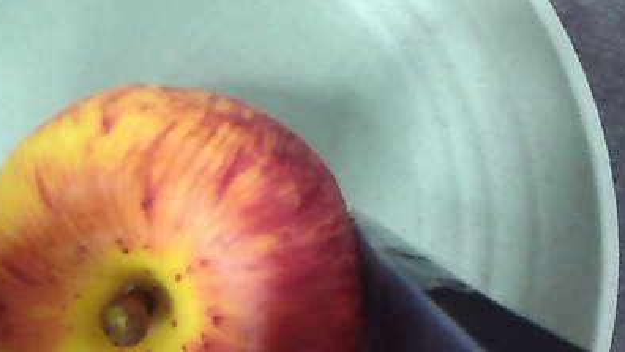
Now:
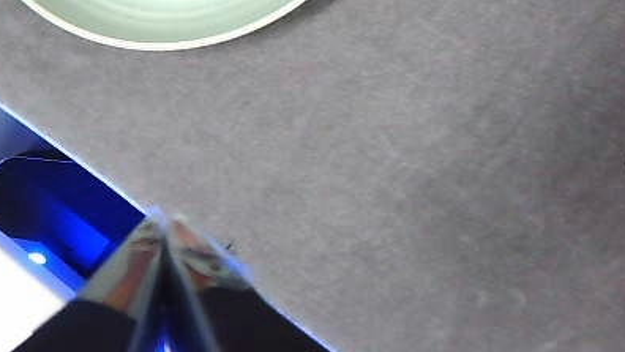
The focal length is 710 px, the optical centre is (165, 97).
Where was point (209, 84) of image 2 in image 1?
out of view
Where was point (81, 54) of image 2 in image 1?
out of view
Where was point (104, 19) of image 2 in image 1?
out of view
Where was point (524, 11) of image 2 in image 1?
out of view
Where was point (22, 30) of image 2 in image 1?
out of view
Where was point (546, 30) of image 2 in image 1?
out of view
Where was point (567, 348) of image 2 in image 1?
out of view
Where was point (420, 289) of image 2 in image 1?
out of view
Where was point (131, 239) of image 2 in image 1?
on the gripper
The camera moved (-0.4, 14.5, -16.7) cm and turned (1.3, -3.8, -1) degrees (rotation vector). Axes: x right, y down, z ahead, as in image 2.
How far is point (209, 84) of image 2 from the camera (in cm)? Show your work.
In image 1: out of view, so can't triangulate
Depth ≈ 32.3 cm
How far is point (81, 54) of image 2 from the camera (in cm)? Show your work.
In image 1: out of view, so can't triangulate
Depth ≈ 33.9 cm
